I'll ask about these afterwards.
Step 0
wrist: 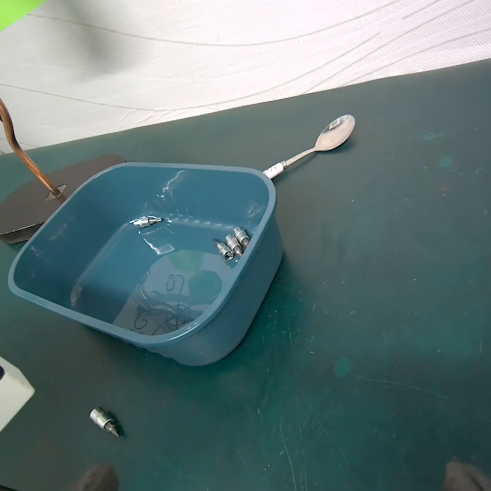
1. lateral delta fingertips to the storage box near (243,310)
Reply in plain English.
For the storage box near (243,310): 22 millimetres to the left.
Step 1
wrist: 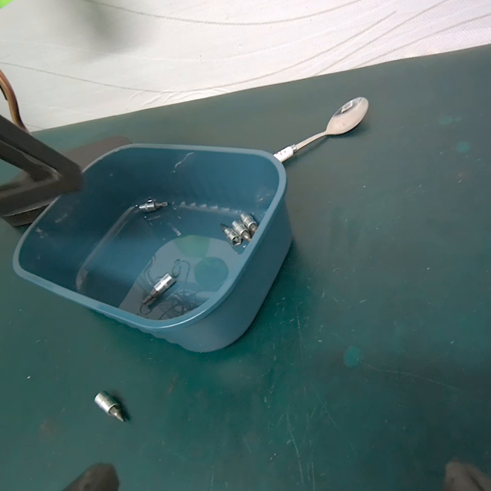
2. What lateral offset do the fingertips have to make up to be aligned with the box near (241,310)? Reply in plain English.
About 23 millimetres to the left, I think.
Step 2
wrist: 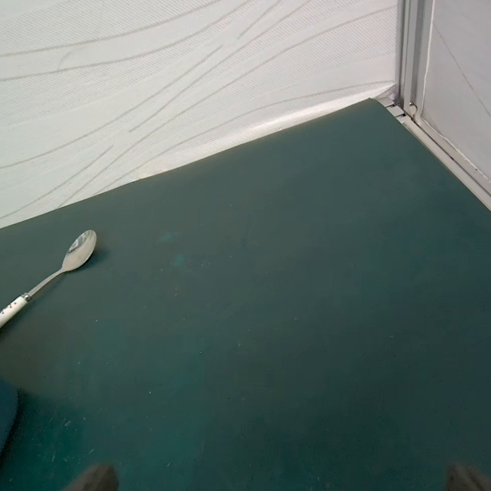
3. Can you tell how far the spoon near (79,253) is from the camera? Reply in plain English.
I'd say 393 millimetres.
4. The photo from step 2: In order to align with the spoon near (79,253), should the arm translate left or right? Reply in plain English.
Pretty sure it's left.
